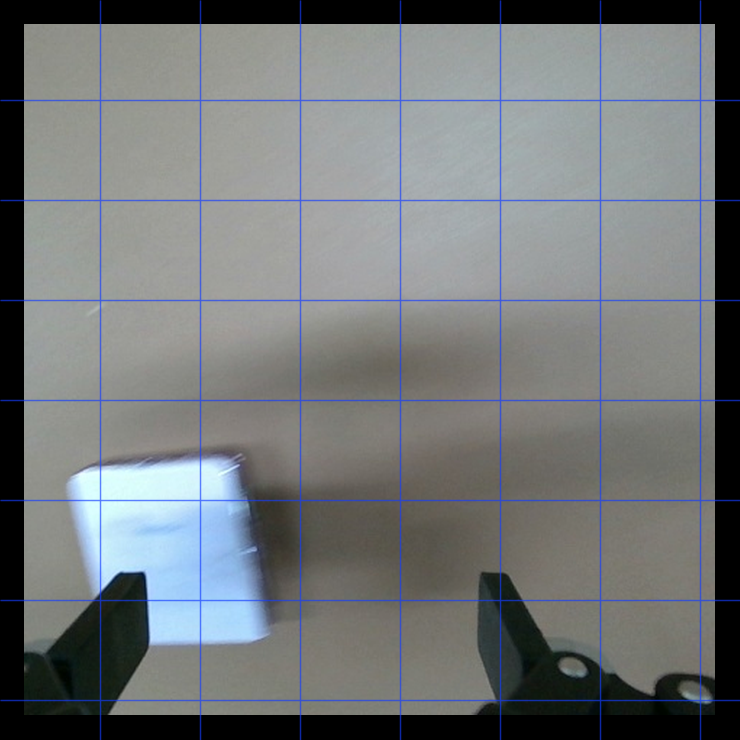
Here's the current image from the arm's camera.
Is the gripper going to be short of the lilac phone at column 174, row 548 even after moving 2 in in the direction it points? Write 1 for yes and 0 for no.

1

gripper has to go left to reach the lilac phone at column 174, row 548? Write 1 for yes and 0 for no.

1

